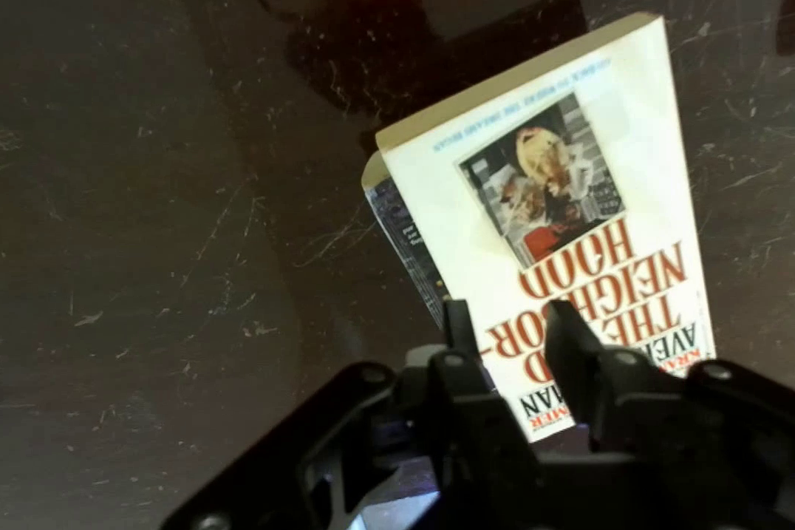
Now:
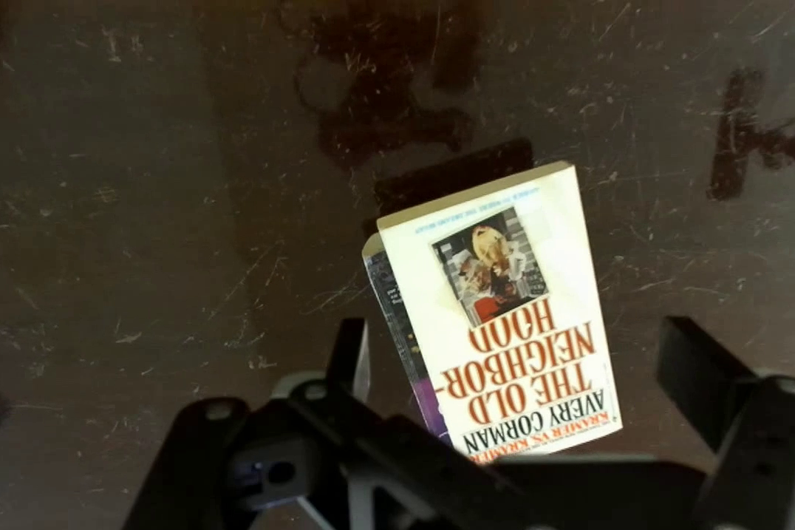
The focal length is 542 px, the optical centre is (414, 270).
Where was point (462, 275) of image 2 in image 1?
[506, 201]
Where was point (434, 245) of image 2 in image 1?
[463, 165]
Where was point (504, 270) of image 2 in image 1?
[563, 188]
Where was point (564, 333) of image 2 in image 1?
[646, 260]
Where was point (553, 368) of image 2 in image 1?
[631, 306]
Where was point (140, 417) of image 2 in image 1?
[127, 403]
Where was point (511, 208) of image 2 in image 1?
[571, 96]
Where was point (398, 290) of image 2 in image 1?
[416, 228]
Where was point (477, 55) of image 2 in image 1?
out of view
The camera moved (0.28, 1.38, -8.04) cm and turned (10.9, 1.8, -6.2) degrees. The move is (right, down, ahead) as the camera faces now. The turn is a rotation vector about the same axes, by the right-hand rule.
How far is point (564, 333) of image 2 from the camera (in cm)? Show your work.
Same point in image 1: (646, 260)
Lens distortion: small
Corrected for the turn = (646, 260) rotated by (-10.9, -1.8, 6.2) degrees = (624, 388)
Shift in x = 624 - 564 = 60 px
Pixels from centre = 624 - 414 = 210 px
Depth = (focal length * move right - pixels from centre * move ahead) / shift = (542 * 0.28 - 210 * (-8.04)) / 60 = (151.76 - (-1688.4)) / 60 = 1840.16 / 60 = 30.7 cm
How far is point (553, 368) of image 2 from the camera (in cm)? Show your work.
Same point in image 1: (631, 306)
Lens distortion: small
Corrected for the turn = (631, 306) rotated by (-10.9, -1.8, 6.2) degrees = (608, 434)
Shift in y = 434 - 368 = 66 px
Pixels from centre = 434 - 270 = 164 px
Depth = (focal length * move down - pixels from centre * move ahead) / shift = (542 * 1.38 - 164 * (-8.04)) / 66 = (747.96 - (-1318.56)) / 66 = 2066.52 / 66 = 31.3 cm
